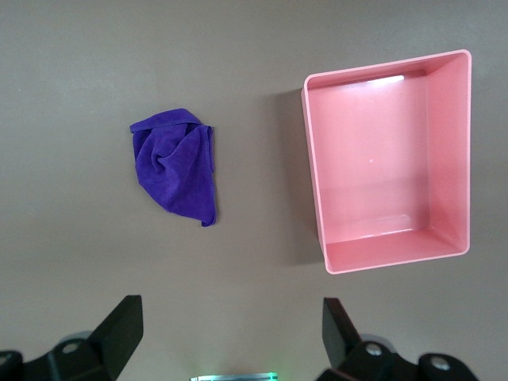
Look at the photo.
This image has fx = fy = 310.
What does the cloth measure across? Report lengths in millimetres.
=> For the cloth, the width is 139 mm.
how far the pink bin at [389, 125] from the cloth at [173, 155]
Report lengths in millimetres.
=> The distance from the pink bin at [389, 125] to the cloth at [173, 155] is 387 mm.
